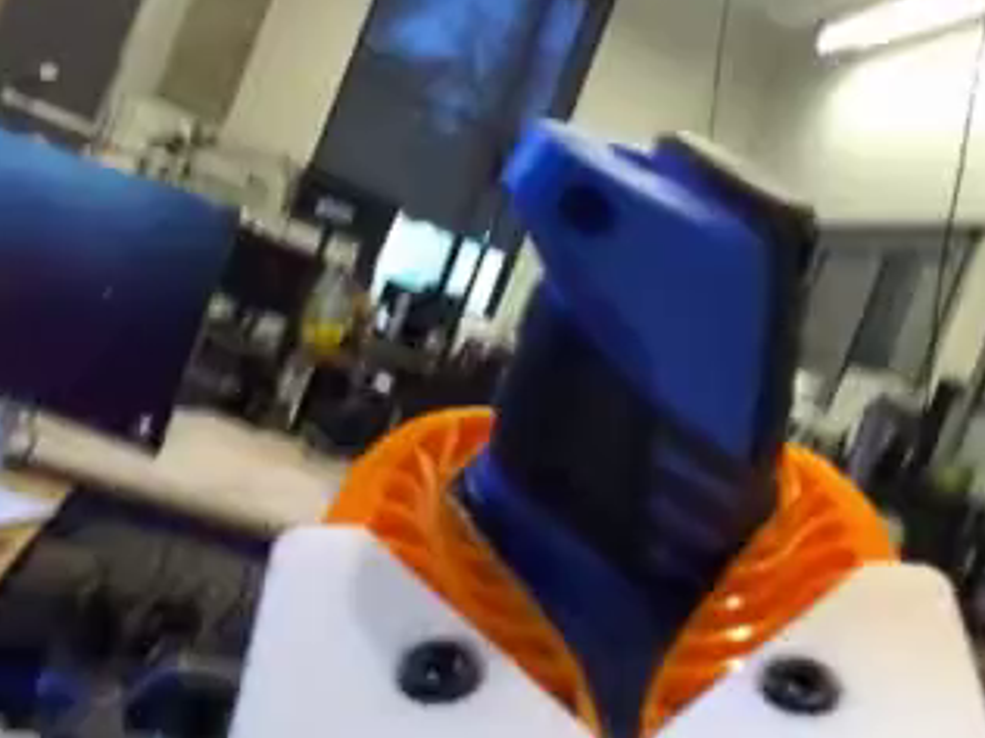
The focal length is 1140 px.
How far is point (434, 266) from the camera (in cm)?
691.7
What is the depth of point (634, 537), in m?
0.15
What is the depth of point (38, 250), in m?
1.59
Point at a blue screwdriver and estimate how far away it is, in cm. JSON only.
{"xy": [637, 428], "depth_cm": 15.3}
